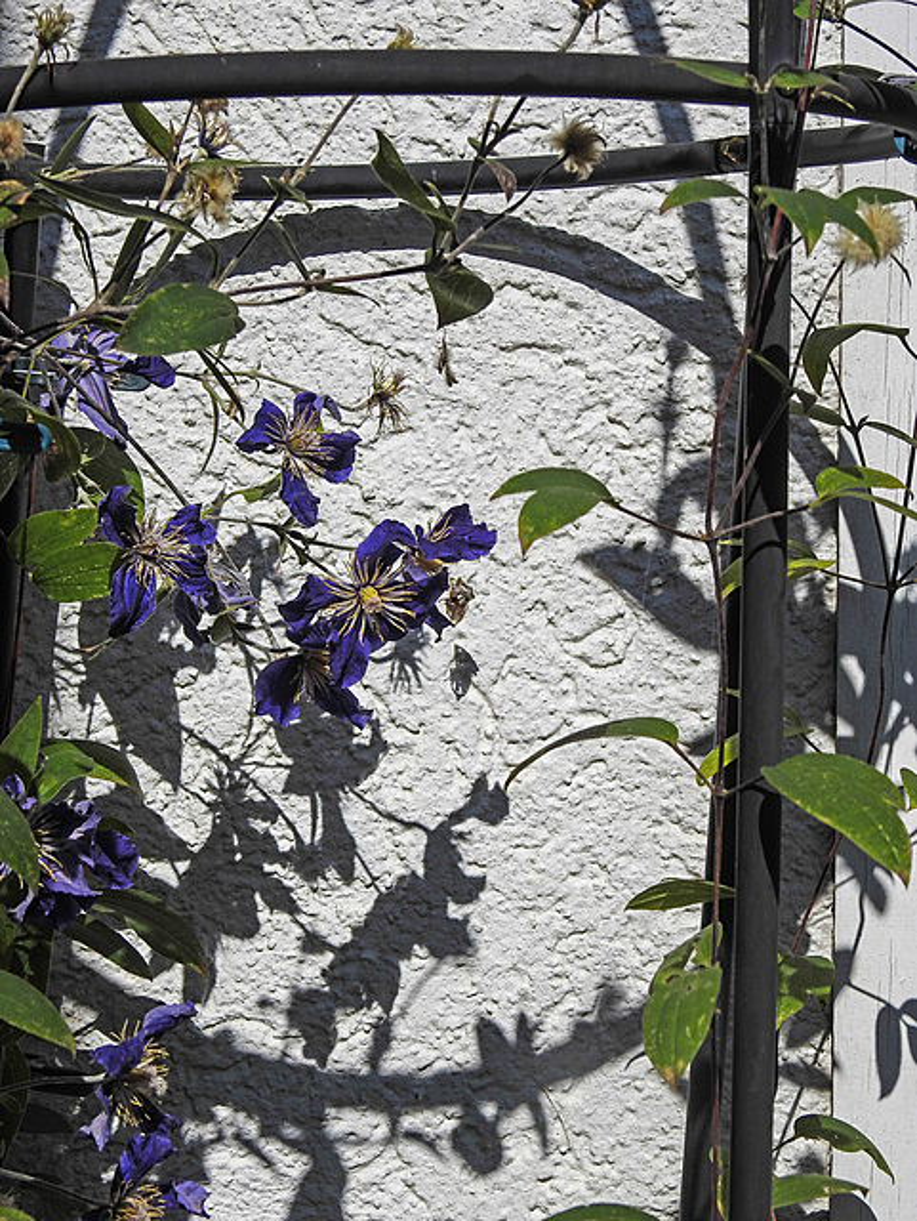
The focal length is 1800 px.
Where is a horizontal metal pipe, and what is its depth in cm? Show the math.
Position in the image: (529, 170)
Edges: (18, 170), (895, 147)
Span in the image = √((895 − 18)² + (170 − 147)²) = 877 px
True span ≈ 46.7 cm
Depth = focal length × true span ÷ span in the image = 1800 × 46.7 ÷ 877 = 95.8 cm
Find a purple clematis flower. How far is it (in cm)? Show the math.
Position in the image: (365, 601)
Edges: (294, 641), (412, 544)
Span in the image = √((412 − 294)² + (641 − 544)²) = 153 px
True span ≈ 7.5 cm
Depth = focal length × true span ÷ span in the image = 1800 × 7.5 ÷ 153 = 88.2 cm
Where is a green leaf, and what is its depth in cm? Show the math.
Position in the image: (607, 731)
Edges: (509, 773), (670, 722)
Span in the image = √((670 − 509)² + (773 − 722)²) = 169 px
True span ≈ 7.7 cm
Depth = focal length × true span ÷ span in the image = 1800 × 7.7 ÷ 169 = 82.0 cm
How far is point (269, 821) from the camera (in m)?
1.04
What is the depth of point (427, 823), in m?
1.04
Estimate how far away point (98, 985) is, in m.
1.03
